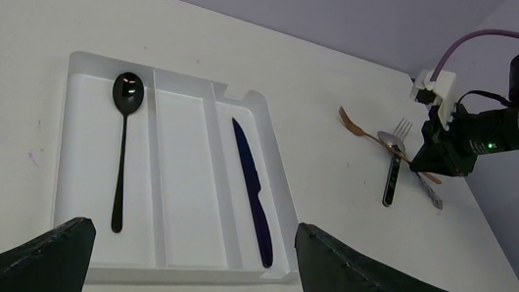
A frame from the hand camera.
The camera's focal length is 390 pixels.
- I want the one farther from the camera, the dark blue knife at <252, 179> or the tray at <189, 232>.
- the dark blue knife
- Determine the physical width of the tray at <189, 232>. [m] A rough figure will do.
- about 0.27 m
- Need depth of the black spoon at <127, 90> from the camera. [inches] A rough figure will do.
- about 18 in
